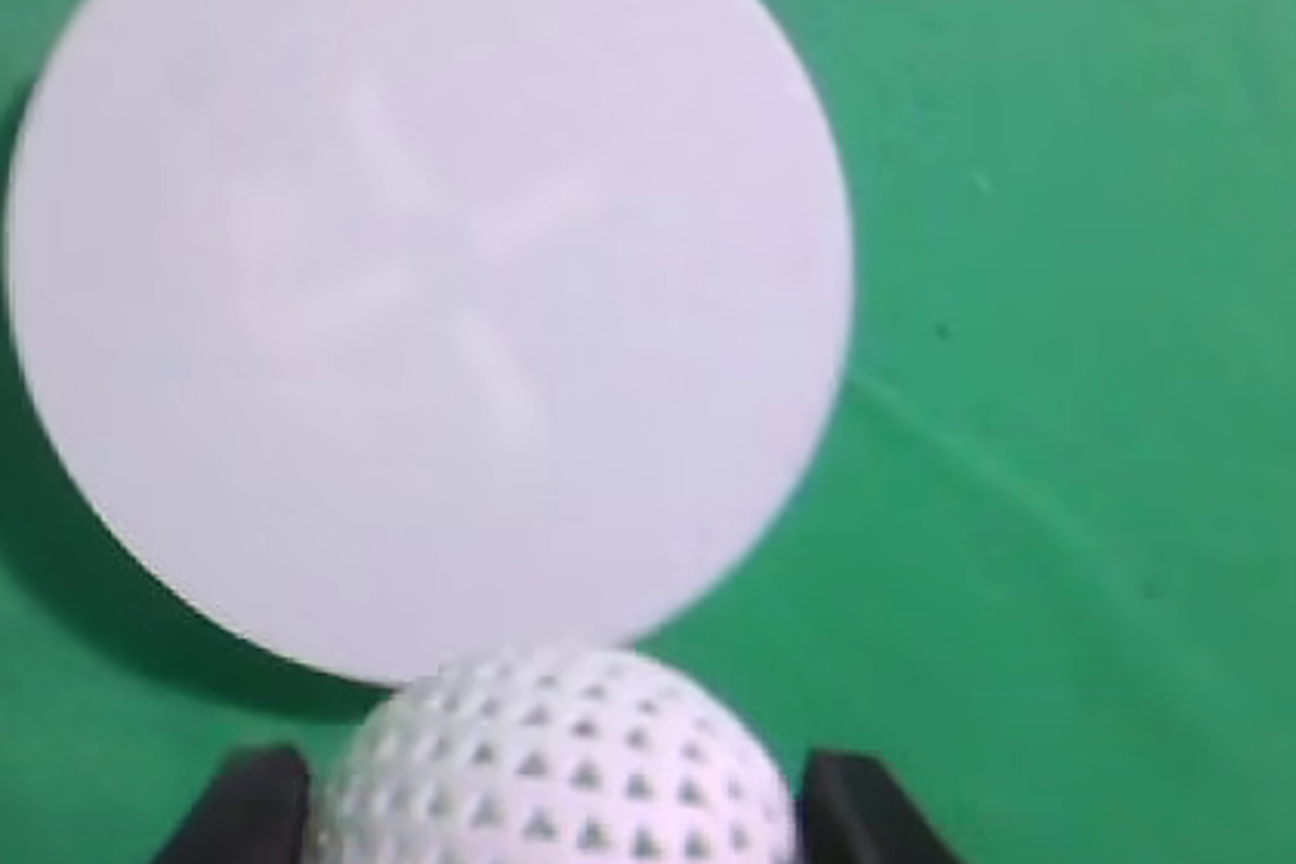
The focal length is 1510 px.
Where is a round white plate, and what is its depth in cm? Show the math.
Location: (430, 232)
Opposite edges: (12, 322), (839, 179)
Apparent size = √((839 - 12)² + (322 - 179)²) = 839 px
Real size ≈ 11.9 cm
Distance from the camera = focal length · real size / apparent size = 1510 · 11.9 / 839 = 21.4 cm
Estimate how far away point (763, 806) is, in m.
0.11
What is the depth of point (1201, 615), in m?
0.21
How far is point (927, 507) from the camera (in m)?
0.22
